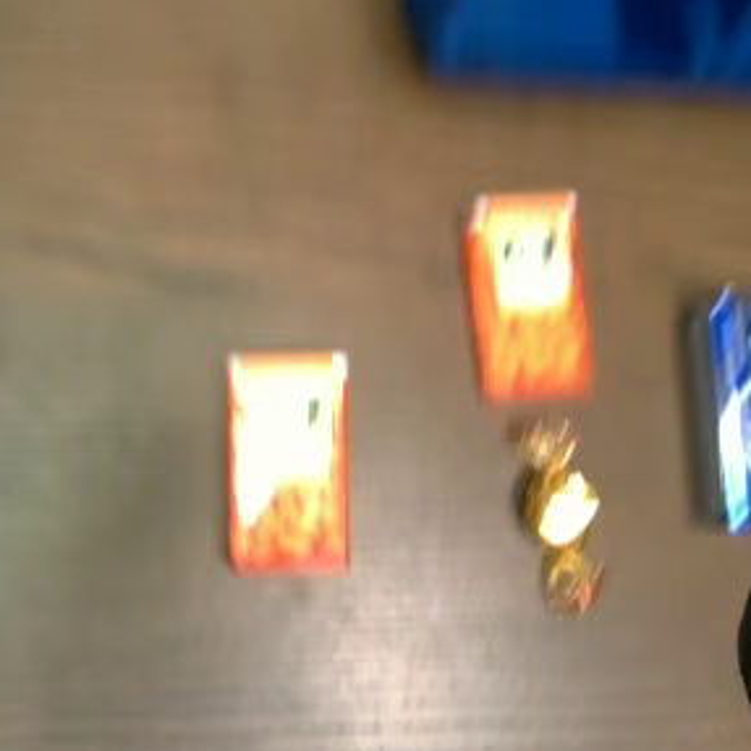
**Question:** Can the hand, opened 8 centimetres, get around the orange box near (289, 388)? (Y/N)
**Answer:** Y

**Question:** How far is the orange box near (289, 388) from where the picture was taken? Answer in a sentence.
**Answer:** The camera sees the orange box near (289, 388) at a depth of 28.2 centimetres.

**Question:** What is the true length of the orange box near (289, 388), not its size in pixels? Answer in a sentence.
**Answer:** Judging from the image, the orange box near (289, 388) is about 7.0 centimetres long.

